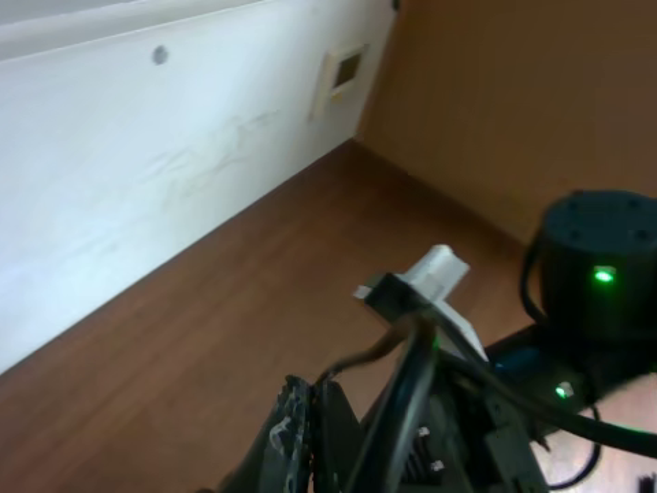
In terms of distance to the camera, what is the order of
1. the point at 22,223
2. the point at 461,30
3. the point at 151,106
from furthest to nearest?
1. the point at 461,30
2. the point at 151,106
3. the point at 22,223

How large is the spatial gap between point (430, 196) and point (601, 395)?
750mm

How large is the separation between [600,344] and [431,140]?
745mm

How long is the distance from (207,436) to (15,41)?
438 mm

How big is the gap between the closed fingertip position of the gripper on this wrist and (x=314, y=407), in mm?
16

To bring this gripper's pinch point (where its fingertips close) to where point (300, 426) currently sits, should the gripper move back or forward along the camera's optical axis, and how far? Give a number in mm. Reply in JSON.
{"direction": "back", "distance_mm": 23}

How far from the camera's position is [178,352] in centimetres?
58.6

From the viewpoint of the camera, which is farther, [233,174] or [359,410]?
[233,174]

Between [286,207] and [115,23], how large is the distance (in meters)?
0.48

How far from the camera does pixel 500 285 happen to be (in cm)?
83.6

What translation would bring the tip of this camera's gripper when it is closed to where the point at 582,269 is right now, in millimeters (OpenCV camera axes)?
(126, -23, 122)

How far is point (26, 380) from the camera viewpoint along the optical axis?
51.3 cm

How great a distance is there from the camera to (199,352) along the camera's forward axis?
59.3cm

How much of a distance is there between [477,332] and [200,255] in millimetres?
471

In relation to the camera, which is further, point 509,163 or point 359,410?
point 509,163

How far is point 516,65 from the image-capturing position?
2.516 ft

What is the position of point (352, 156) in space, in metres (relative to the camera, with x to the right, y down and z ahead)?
(0.053, -0.201, 1.000)

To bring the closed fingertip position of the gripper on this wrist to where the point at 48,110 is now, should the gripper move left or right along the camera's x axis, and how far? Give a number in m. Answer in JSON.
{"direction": "left", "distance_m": 0.237}

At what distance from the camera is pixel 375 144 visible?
1.01 m

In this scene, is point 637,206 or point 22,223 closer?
point 637,206

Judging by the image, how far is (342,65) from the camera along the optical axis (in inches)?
30.54

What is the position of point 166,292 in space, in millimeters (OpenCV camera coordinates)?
(-237, 67, 643)

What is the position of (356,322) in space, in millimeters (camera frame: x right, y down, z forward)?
(43, 118, 695)

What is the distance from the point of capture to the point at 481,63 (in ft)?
2.61

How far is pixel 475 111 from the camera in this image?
848 mm

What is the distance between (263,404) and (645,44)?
74.9 centimetres

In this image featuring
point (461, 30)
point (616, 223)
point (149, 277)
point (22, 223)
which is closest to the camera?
point (616, 223)
